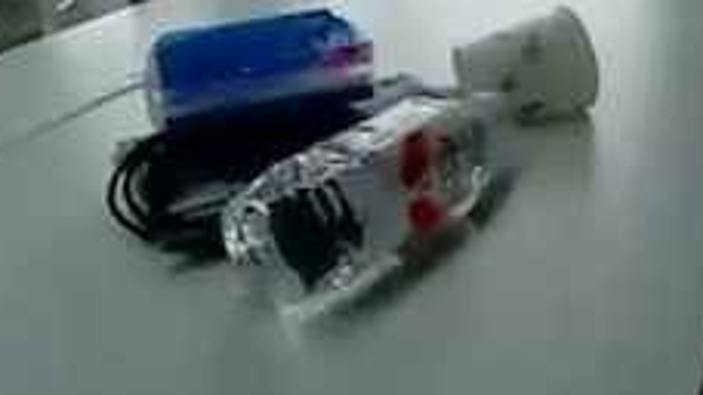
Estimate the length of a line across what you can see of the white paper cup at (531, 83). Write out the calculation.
True size ~ 6.6 cm
Opposite edges: (511, 29), (546, 121)
Size in pixels = sqrt((546 - 511)**2 + (121 - 29)**2) = 98 px
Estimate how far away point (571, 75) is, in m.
0.402
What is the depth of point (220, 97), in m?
0.387
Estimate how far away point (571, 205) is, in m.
0.325
